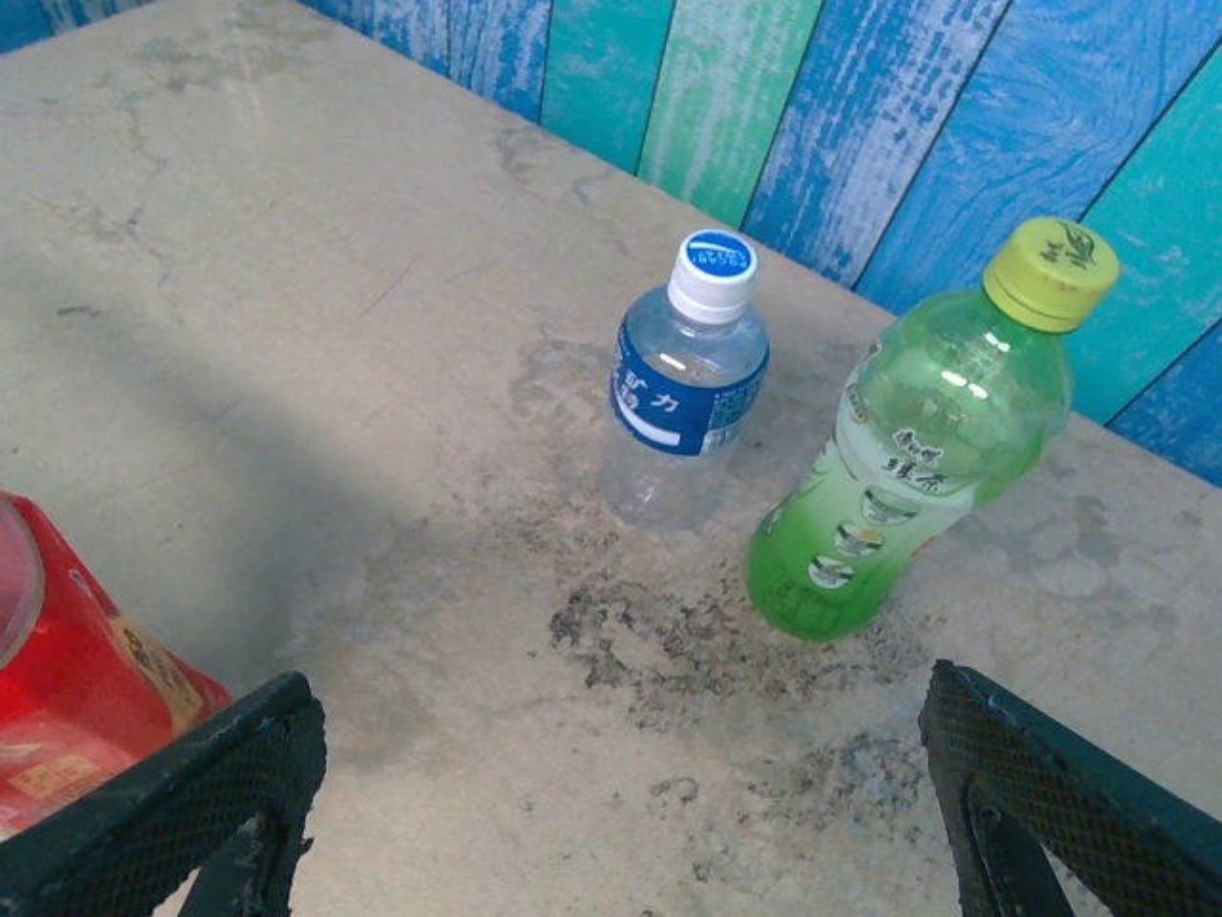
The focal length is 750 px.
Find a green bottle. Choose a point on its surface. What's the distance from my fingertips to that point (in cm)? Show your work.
Where the fingertips would meet: pixel (622, 709), depth ~ 9.6 cm
Green bottle: pixel (915, 461), depth ~ 24.2 cm
Forward = object depth - fingertip depth = 24.2 - 9.6 = 14.6 cm
Right of the fingertips ~ 9.7 cm
Down from the fingertips ~ -3.0 cm
Distance = sqrt(forward**2 + right**2 + down**2) = sqrt(14.6**2 + 9.7**2 + (-3.0)**2) = 17.8 cm
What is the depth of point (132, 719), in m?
0.195
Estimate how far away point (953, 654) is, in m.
0.373
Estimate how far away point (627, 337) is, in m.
0.306
